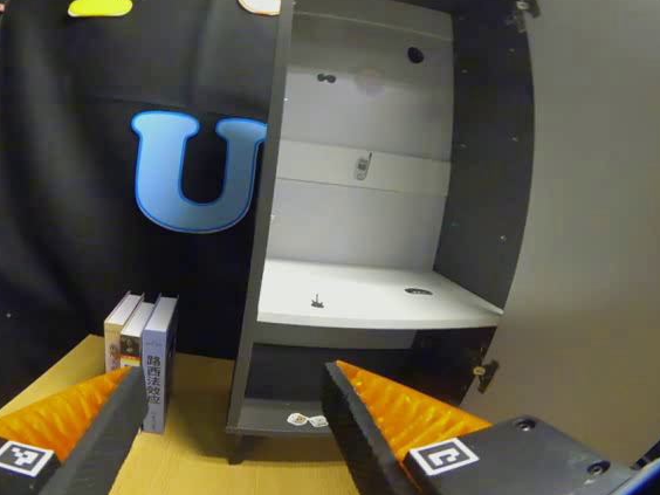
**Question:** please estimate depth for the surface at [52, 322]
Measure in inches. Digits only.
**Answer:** 30.4

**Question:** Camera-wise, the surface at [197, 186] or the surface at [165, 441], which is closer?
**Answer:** surface at [165, 441]

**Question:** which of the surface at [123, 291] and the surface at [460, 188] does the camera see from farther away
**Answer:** surface at [123, 291]

